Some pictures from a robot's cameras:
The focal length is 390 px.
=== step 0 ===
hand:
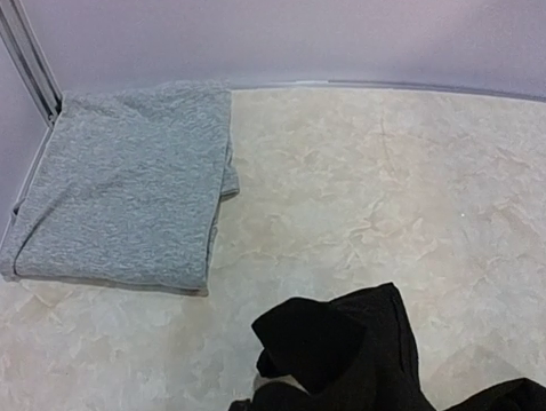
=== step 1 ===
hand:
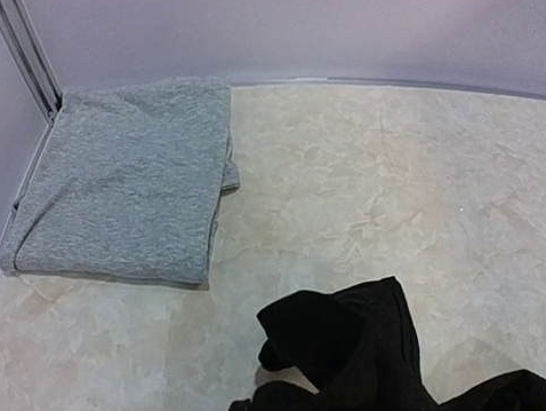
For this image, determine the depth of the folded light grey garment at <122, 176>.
37.3 cm or so.

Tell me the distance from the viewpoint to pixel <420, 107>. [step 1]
Around 46.7 cm.

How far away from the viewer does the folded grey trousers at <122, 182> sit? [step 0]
Somewhere near 37.3 cm.

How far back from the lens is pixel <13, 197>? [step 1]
Roughly 42.3 cm.

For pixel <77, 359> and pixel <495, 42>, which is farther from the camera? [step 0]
Pixel <495, 42> is the farther one.

